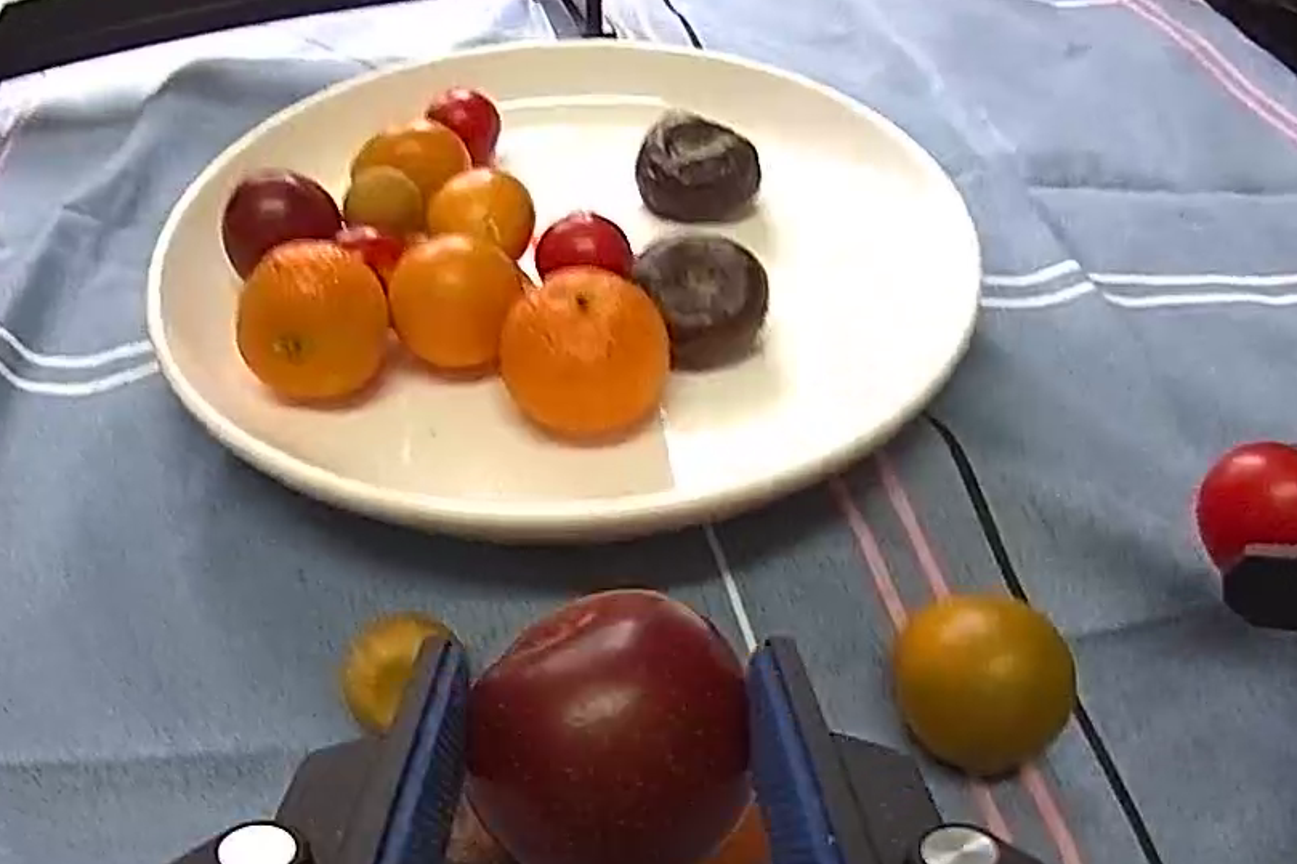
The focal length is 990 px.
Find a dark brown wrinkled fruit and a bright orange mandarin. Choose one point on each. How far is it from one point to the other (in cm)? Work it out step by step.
Dark brown wrinkled fruit: pixel (693, 169), depth ≈ 32.6 cm
Bright orange mandarin: pixel (585, 343), depth ≈ 24.6 cm
Gap in the image plane ≈ 7.5 cm
Depth gap = 32.6 − 24.6 = 8.0 cm
Total distance = √(gap in the image plane² + depth gap²) = √(7.5² + 8.0²) = 11.0 cm
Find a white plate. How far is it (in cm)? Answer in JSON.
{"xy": [861, 234], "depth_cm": 32.2}
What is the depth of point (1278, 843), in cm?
17.6
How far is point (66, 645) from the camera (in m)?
0.21
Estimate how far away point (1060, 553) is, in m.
0.24
